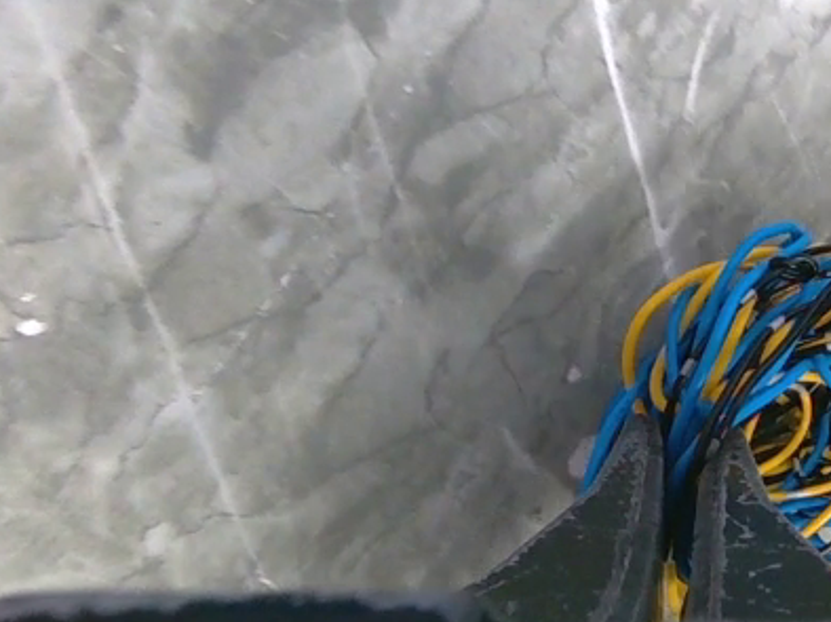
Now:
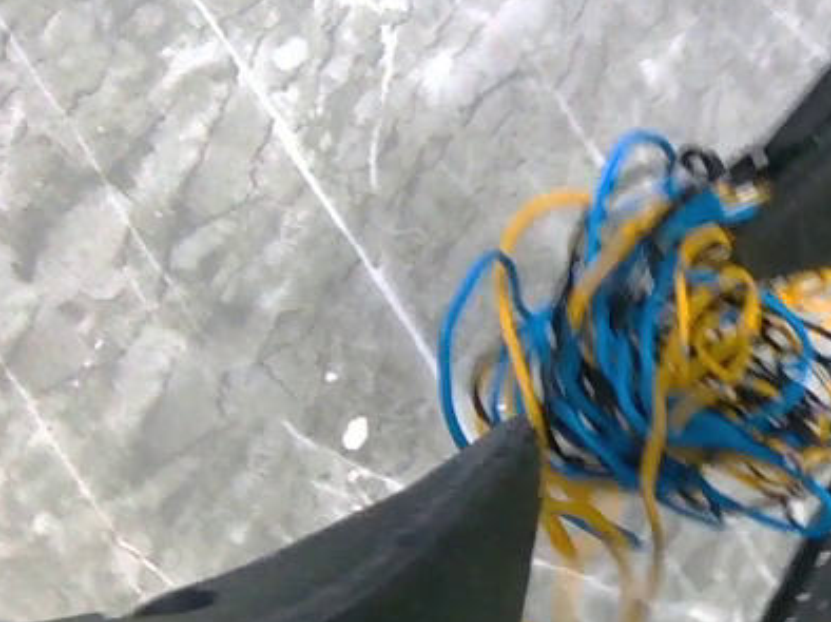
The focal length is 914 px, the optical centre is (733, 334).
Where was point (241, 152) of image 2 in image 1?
[537, 15]
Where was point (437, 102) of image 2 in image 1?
[790, 3]
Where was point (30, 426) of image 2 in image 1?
[166, 392]
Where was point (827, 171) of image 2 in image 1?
moved
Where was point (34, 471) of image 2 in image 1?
[160, 460]
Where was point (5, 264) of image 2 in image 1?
[173, 124]
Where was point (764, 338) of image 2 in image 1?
moved
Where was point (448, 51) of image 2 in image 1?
out of view
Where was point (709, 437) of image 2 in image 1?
moved
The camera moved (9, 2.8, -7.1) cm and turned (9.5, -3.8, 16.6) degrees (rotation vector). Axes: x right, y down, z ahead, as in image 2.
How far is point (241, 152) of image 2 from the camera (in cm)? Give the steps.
Same point in image 1: (537, 15)
Lens distortion: small
With the camera's turn undone = (537, 15) rotated by (-9.5, 3.8, -16.6) degrees = (548, 235)
Disparity in x = 548 - 241 = 307 px
Pixels from centre = 548 - 733 = -185 px
Depth = (focal length · move right - pixels from centre · move ahead) / disparity = (914 · 9 - (-185) · (-7.1)) / 307 = (8226 - 1313.5) / 307 = 6912.5 / 307 = 22.5 cm
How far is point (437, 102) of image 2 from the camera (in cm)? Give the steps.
Same point in image 1: (790, 3)
Lens distortion: small
With the camera's turn undone = (790, 3) rotated by (-9.5, 3.8, -16.6) degrees = (775, 153)
Disparity in x = 775 - 437 = 338 px
Pixels from centre = 775 - 733 = 42 px
Depth = (focal length · move right - pixels from centre · move ahead) / disparity = (914 · 9 - 42 · (-7.1)) / 338 = (8226 - (-298.2)) / 338 = 8524.2 / 338 = 25.2 cm
